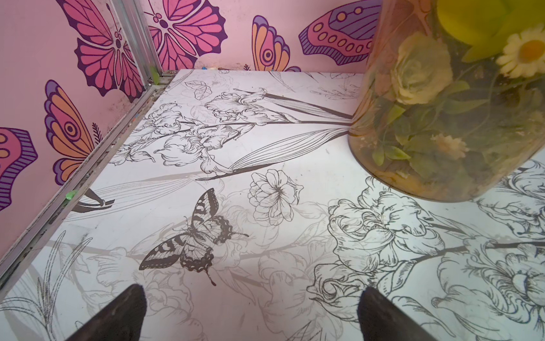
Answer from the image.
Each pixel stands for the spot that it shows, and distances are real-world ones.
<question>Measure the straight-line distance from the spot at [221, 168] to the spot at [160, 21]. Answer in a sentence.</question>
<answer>The distance separating the spot at [221, 168] and the spot at [160, 21] is roughly 32.0 centimeters.</answer>
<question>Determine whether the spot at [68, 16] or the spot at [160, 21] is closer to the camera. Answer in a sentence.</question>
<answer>Out of the spot at [68, 16] and the spot at [160, 21], closest to the camera is the spot at [68, 16].</answer>
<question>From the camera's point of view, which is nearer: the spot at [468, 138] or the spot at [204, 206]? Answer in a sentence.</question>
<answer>In the comparison between the spot at [468, 138] and the spot at [204, 206], the closer to the camera is the spot at [468, 138].</answer>
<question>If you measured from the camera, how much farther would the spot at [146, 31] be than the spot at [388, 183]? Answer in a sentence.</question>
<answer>The range offset of the spot at [146, 31] beyond the spot at [388, 183] is 15.8 centimeters.</answer>
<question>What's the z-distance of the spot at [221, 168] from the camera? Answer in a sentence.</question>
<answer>The spot at [221, 168] lies at roughly 24.1 centimeters from the camera.</answer>
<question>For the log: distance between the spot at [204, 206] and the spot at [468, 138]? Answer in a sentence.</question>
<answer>The spot at [204, 206] and the spot at [468, 138] are 21.6 centimeters apart.</answer>
